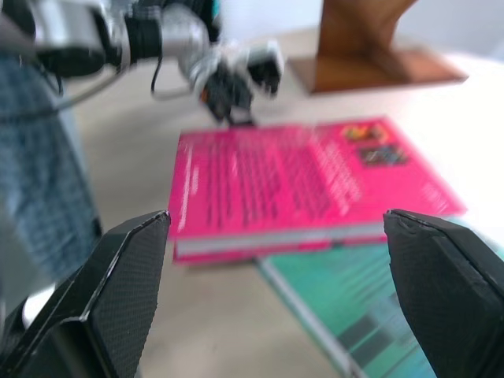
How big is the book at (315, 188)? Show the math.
Real size ≈ 26.3 cm
Opposite edges: (170, 199), (440, 179)
Size in the image = sqrt((440 - 170)^2 + (199 - 179)^2) = 271 px
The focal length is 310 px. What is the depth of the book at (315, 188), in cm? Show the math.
Distance from the camera = focal length * real size / size in the image = 310 * 26.3 / 271 = 30.1 cm
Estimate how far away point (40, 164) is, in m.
0.831
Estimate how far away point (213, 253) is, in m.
0.266
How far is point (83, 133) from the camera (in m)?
0.455
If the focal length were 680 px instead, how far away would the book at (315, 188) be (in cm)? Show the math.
Distance from the camera = focal length * real size / size in the image = 680 * 26.3 / 271 = 66.0 cm
